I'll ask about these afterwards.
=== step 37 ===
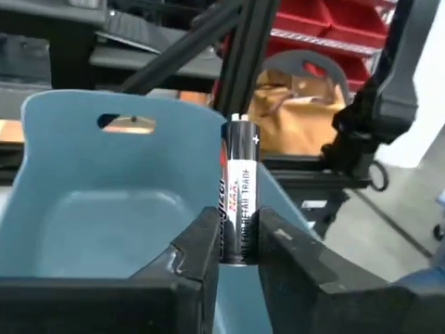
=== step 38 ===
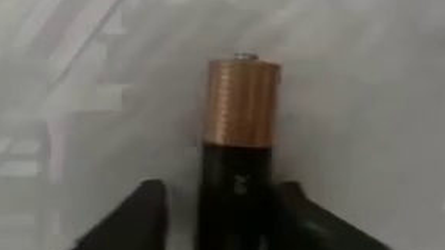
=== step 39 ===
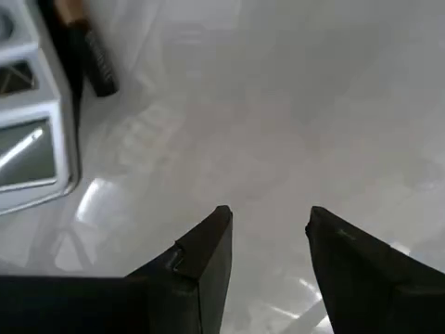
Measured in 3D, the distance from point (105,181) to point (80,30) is 0.08 m.
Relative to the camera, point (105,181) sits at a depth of 0.16 m.
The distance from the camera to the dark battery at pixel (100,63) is 0.13 m.
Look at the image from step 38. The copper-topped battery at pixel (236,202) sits 0.09 m from the camera.
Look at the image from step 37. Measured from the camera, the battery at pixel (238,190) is 0.10 m away.
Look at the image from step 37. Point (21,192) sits 0.22 m from the camera.
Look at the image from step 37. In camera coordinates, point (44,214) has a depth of 0.27 m.
